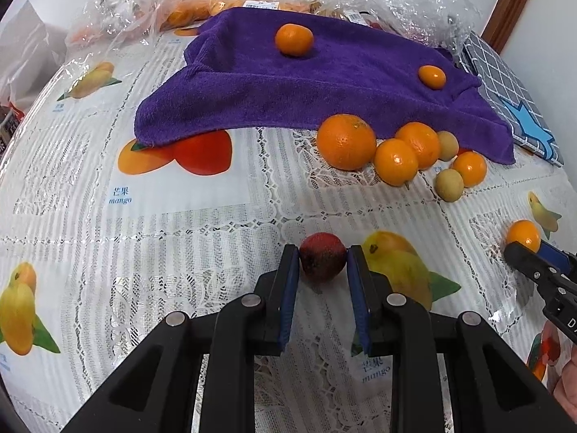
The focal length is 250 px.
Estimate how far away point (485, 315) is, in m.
0.129
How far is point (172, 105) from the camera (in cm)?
14.1
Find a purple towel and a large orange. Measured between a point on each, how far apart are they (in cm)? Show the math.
Purple towel: pixel (236, 81), depth: about 15.3 cm
Large orange: pixel (345, 140), depth: about 15.5 cm
Offset in the image plane: about 8.5 cm
Depth offset = 15.5 - 15.3 = 0.2 cm
Distance = sqrt(offset in the image plane^2 + depth offset^2) = sqrt(8.5^2 + 0.2^2) = 8.5 cm
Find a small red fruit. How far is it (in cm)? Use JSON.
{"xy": [322, 252], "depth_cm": 11.3}
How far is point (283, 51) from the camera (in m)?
0.243
